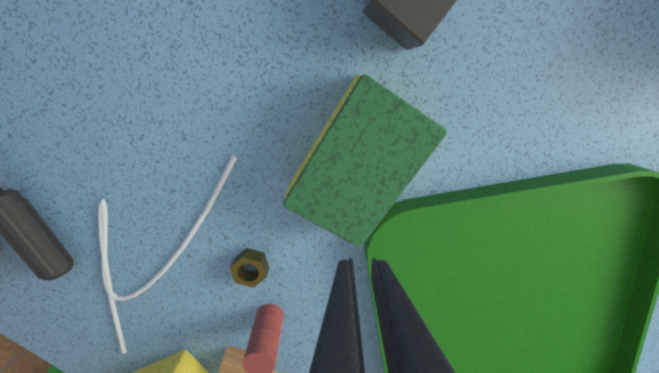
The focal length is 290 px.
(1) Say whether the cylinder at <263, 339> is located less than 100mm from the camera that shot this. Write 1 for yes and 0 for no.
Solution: 0
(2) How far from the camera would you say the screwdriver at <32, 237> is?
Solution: around 20.6cm
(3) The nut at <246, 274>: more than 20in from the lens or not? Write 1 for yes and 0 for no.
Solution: 0
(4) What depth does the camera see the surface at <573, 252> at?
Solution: around 23.5cm
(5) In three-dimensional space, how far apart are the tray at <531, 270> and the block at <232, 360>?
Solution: around 27.1cm
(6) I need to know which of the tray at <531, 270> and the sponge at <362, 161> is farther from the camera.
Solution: the tray
